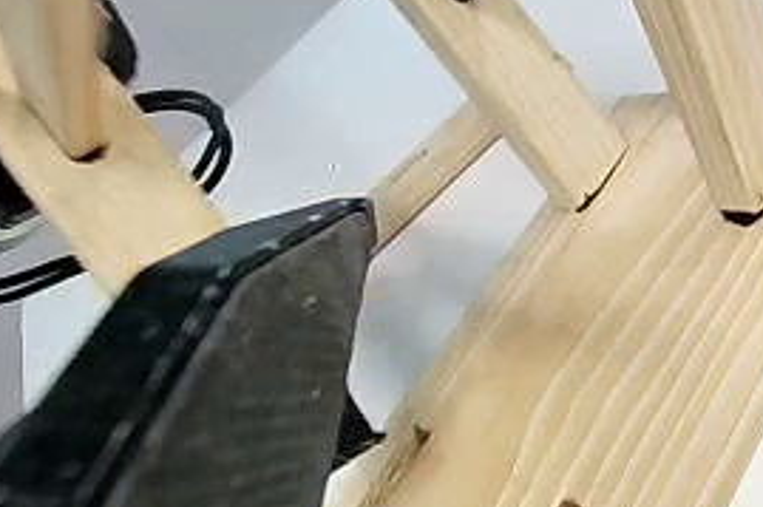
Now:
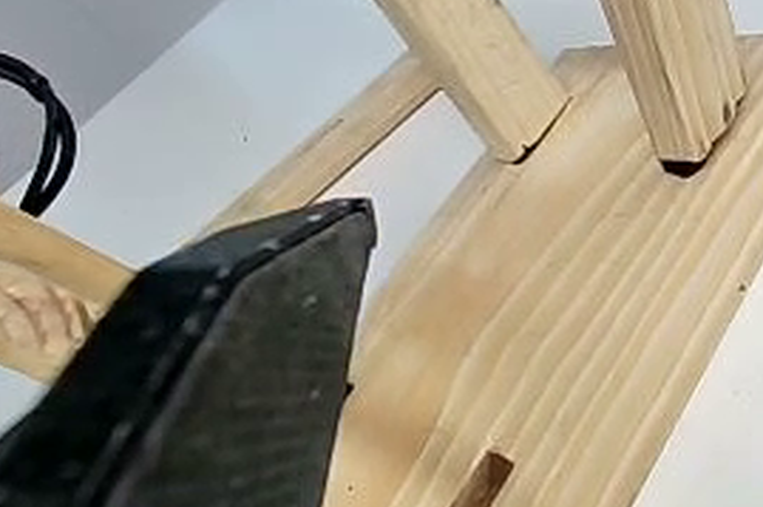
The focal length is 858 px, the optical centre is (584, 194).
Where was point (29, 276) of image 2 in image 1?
hidden
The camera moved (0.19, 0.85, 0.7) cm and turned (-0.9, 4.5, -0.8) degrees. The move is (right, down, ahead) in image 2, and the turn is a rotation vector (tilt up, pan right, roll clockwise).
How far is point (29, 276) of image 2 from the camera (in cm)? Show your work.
In image 1: hidden, so can't triangulate
Depth by eye ~ 22.0 cm
